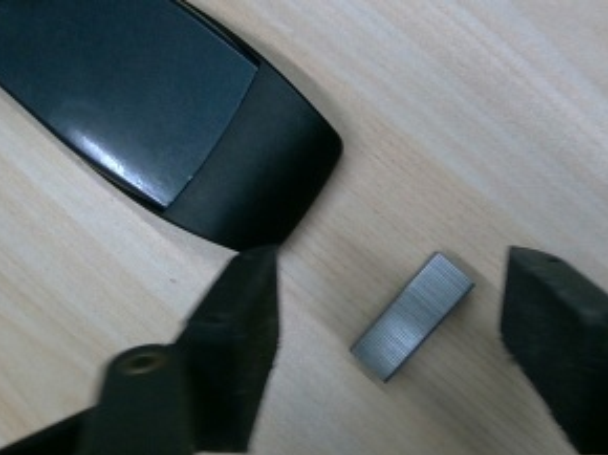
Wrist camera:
Query: How long is the staple strip in actual size?
Result: 36 millimeters
Query: Is the breadth of the staple strip smaller than 30 millimeters?
Result: yes
Query: Depth estimate for the stapler, please.
Result: 115 millimeters
Query: Give me the range from the camera to the staple strip.
Result: 121 millimeters
